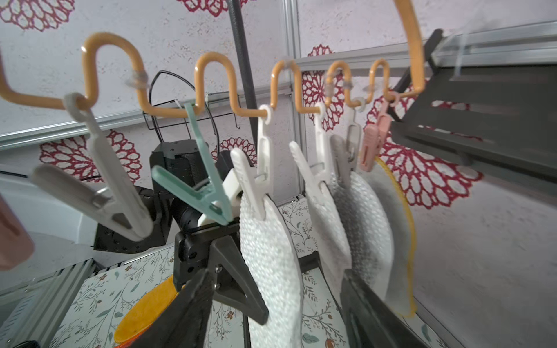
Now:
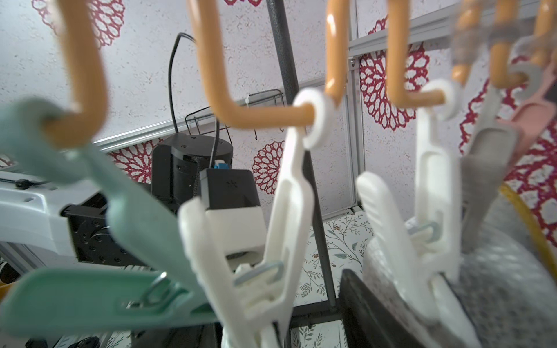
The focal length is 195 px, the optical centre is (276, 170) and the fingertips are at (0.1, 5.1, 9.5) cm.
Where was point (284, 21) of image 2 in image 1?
[245, 44]
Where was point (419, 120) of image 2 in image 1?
[315, 120]
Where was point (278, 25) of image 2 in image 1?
[241, 48]
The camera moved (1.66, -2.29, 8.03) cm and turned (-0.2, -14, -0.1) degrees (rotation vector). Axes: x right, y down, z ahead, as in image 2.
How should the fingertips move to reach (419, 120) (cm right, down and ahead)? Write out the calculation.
In image 1: (315, 120)
Lens distortion: small
Without the rotation = (315, 120) rotated by (0.2, 14, 0.1) degrees = (368, 115)
Shift in x = 368 - 419 = -51 px
Pixels from centre = 368 - 276 = 92 px
Depth = (focal length × move right - pixels from centre × move ahead) / shift = (195 × 1.66 - 92 × 8.03) / (-51) = (323.7 - 738.76) / (-51) = -415.06 / (-51) = 8.1 cm
Right of the camera = (x - centre x) × depth / focal length = (419 - 276) × 8.1 / 195 = 5.9 cm
Down from the camera = (y - centre y) × depth / focal length = (120 - 170) × 8.1 / 195 = -2.1 cm
Offset = (right, down, depth) - fingertips = (5.9, -2.1, 8.1) - (0.1, 5.1, 9.5) = (5.8, -7.2, -1.4) cm
Would closing now pinch that exact spot? no
